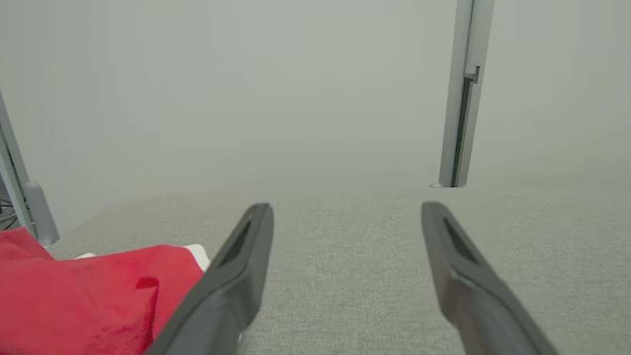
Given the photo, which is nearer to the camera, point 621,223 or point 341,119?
point 621,223

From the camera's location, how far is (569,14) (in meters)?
0.665

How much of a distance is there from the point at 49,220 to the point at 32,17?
0.470 metres

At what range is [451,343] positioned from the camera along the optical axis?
0.251 meters

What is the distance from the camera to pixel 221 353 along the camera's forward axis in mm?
70

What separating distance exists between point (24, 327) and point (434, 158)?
761mm

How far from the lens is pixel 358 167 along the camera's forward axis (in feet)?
2.766

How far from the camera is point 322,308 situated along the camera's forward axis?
0.965 ft

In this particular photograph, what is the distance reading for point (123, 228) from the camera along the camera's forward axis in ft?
1.503

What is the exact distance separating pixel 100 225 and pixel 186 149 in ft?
1.336

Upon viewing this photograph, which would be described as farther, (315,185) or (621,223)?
(315,185)

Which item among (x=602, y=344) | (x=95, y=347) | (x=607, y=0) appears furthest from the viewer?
(x=607, y=0)

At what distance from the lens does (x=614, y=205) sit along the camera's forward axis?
1.427 ft

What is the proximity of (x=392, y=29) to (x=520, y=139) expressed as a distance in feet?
1.183

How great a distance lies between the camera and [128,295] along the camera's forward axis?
0.735 feet

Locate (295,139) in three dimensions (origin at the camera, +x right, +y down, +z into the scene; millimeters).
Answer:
(-43, -82, 830)

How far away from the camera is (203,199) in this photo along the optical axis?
0.521 m

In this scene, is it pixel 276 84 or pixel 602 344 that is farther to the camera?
pixel 276 84

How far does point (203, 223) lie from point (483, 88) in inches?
23.79

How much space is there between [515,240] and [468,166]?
47.6cm

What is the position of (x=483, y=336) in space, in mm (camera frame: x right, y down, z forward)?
(30, 29, 64)

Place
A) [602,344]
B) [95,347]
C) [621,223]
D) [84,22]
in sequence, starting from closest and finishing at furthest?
[95,347] → [602,344] → [621,223] → [84,22]

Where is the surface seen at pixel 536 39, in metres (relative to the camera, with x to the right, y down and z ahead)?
(0.431, -0.270, 0.690)
